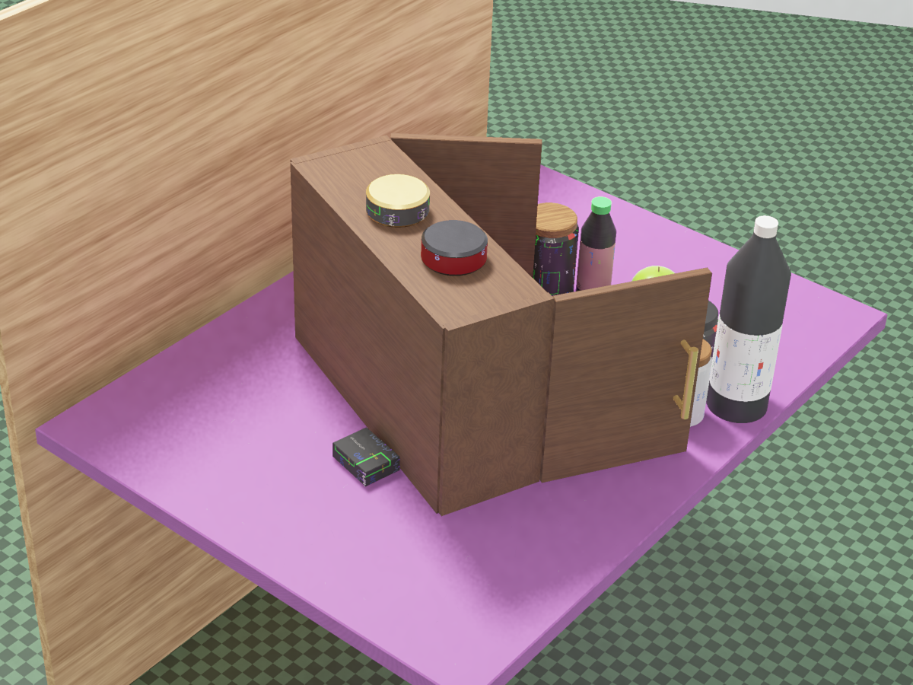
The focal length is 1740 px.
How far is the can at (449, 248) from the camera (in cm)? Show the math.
Real size ≈ 8.4 cm
Edge pixels: (421, 248), (487, 248)
Size in pixels = 487 - 421 = 66 px
Depth = focal length * real size / size in pixels = 1740 * 8.4 / 66 = 221.5 cm
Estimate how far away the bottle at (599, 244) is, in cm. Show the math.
Real size ≈ 5.4 cm
Edge pixels: (579, 243), (615, 246)
Size in pixels = sqrt((615 - 579)^2 + (246 - 243)^2) = 36 px
Depth = focal length * real size / size in pixels = 1740 * 5.4 / 36 = 261.0 cm
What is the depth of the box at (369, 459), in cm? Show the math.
Real size ≈ 8.2 cm
Edge pixels: (344, 437), (387, 475)
Size in pixels = sqrt((387 - 344)^2 + (475 - 437)^2) = 57 px
Depth = focal length * real size / size in pixels = 1740 * 8.2 / 57 = 250.3 cm
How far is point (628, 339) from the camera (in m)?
2.248
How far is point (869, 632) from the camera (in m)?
3.050
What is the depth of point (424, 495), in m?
2.313
